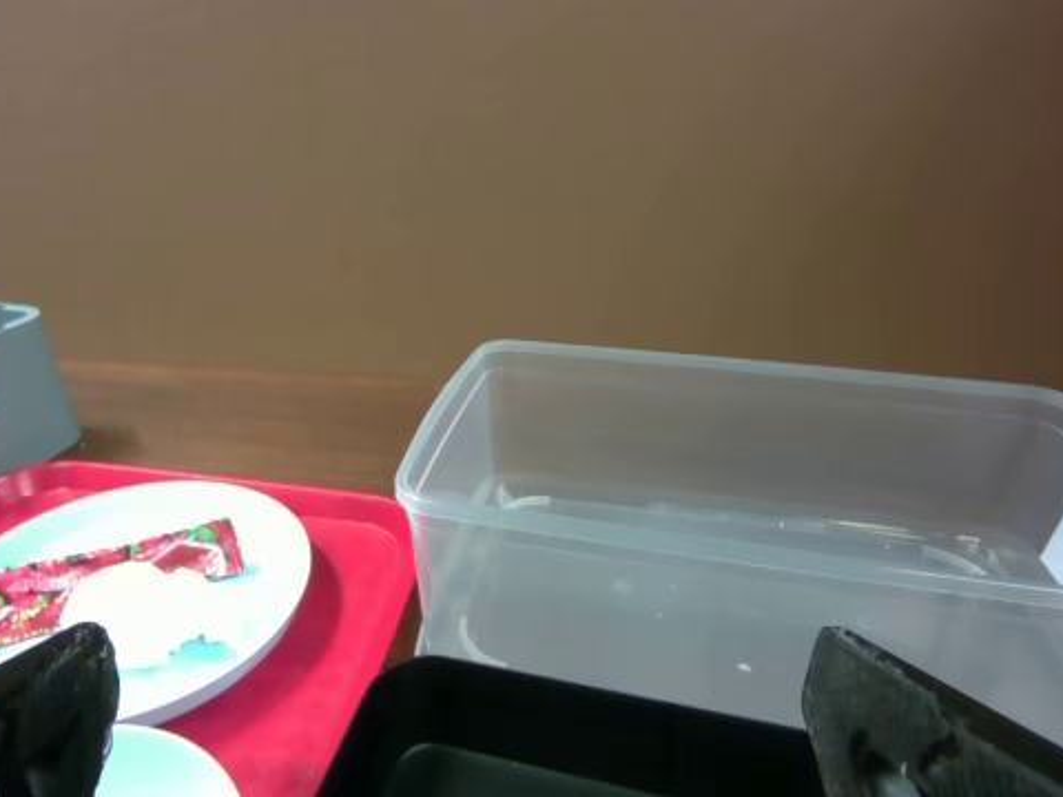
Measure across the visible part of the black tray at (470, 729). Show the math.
Physical size ≈ 15.4 cm
Edges: (351, 727), (782, 727)
Size in the image = 782 - 351 = 431 px
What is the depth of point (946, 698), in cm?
7.1
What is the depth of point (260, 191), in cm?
59.0
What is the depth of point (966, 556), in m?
0.40
